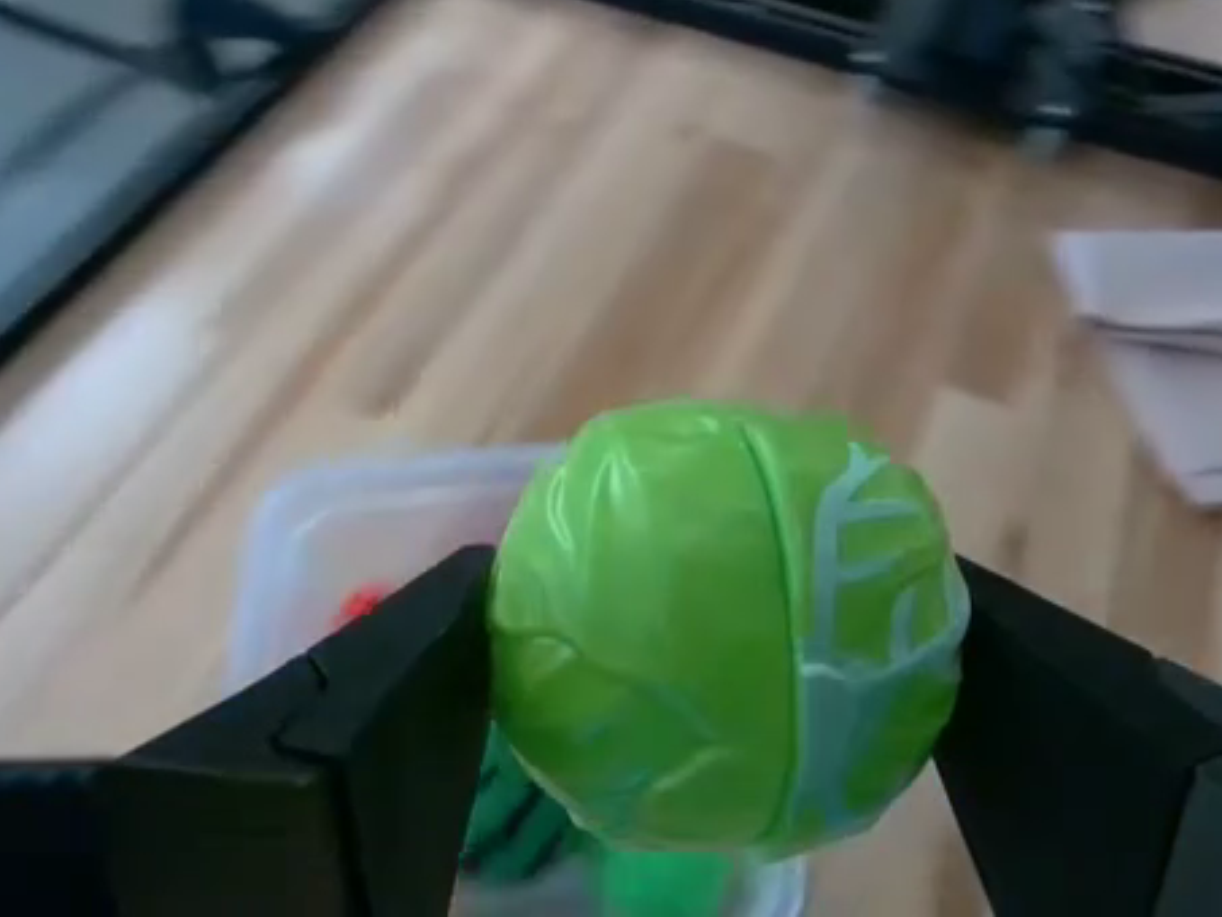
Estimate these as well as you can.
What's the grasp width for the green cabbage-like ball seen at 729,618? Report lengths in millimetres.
48
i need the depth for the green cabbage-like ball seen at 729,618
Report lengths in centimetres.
8.2
